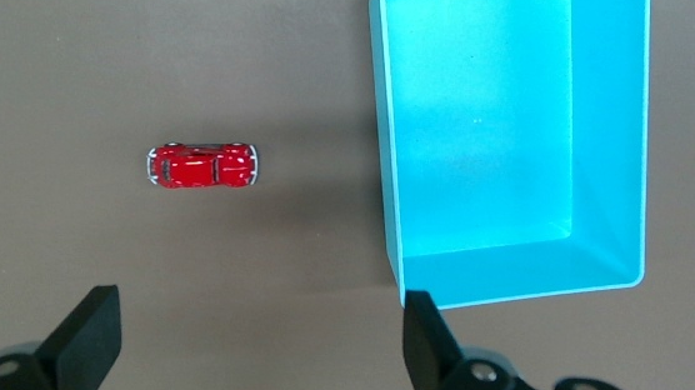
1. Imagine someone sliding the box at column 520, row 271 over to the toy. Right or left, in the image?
left
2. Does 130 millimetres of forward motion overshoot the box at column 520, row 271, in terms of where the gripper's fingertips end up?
no
